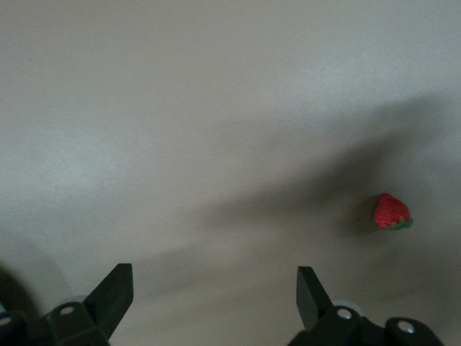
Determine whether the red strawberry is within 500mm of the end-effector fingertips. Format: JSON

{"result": true}

